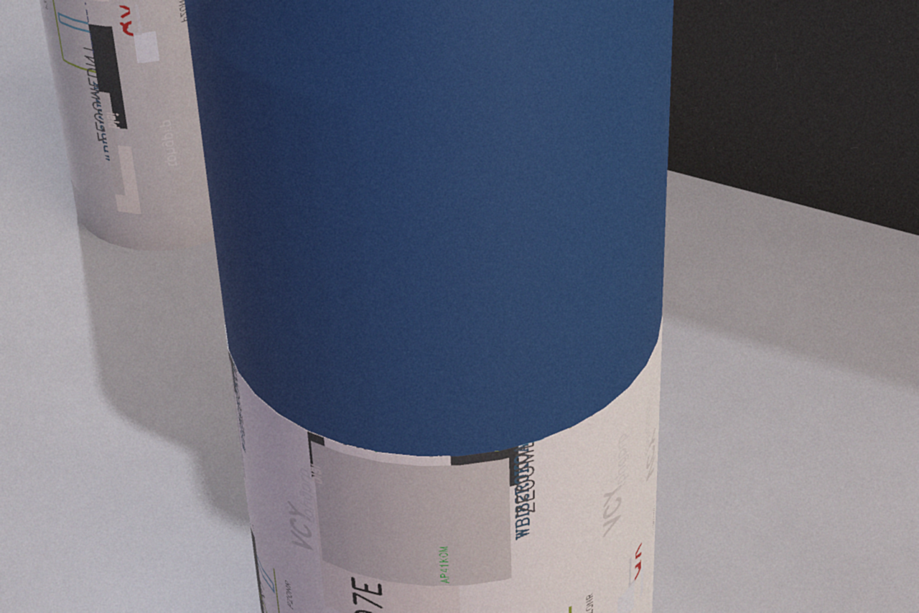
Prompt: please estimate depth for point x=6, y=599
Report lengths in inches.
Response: Point x=6, y=599 has a depth from the camera of 23.2 inches.

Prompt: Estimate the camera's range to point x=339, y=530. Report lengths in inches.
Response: The distance between the camera and point x=339, y=530 comes out to 16.6 inches.

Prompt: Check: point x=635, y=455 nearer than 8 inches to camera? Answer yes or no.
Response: No

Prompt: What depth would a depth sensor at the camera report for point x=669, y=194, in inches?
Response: By my estimate, point x=669, y=194 is 28.7 inches from the camera.

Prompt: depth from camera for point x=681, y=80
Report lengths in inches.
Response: The camera depth at point x=681, y=80 is 28.2 inches.

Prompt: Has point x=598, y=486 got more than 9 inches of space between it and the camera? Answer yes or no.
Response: Yes

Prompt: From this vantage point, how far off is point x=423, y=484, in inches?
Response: Seen from the camera, point x=423, y=484 lies at a depth of 16.0 inches.

